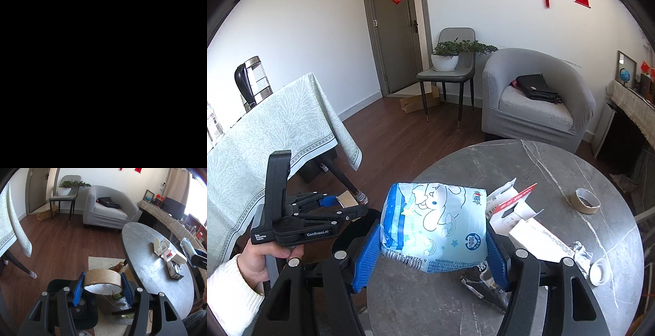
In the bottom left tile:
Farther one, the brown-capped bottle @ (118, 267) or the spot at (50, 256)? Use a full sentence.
Of the two, the brown-capped bottle @ (118, 267) and the spot at (50, 256), the farther is the spot at (50, 256).
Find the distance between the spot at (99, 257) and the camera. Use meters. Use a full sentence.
The distance from the camera to the spot at (99, 257) is 0.825 m.
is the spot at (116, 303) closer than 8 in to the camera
No
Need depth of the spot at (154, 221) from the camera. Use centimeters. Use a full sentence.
The range from the camera to the spot at (154, 221) is 139.0 cm.
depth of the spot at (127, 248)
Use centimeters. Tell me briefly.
The spot at (127, 248) sits 18.3 cm from the camera.
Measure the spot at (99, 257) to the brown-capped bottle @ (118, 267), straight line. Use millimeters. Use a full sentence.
The segment joining the spot at (99, 257) and the brown-capped bottle @ (118, 267) has a length of 340 mm.
